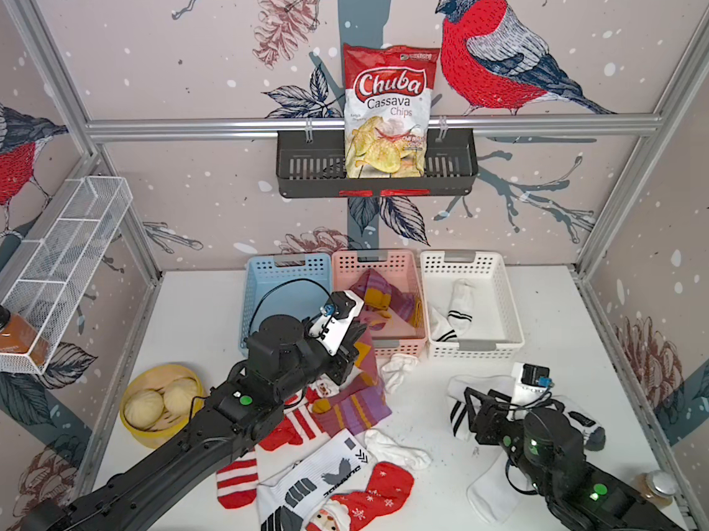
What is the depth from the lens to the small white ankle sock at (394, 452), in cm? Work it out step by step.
Actual size ~ 12.7 cm
Edge pixels: (363, 439), (425, 466)
Size in pixels = sqrt((425 - 363)**2 + (466 - 439)**2) = 68 px
Focal length ~ 450 px
Distance = focal length * actual size / size in pixels = 450 * 12.7 / 68 = 84.0 cm
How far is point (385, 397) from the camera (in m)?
0.962
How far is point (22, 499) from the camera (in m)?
0.777
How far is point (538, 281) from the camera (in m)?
1.216
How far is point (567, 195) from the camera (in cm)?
113.6
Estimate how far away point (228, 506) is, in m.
0.838
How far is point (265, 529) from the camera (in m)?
0.801
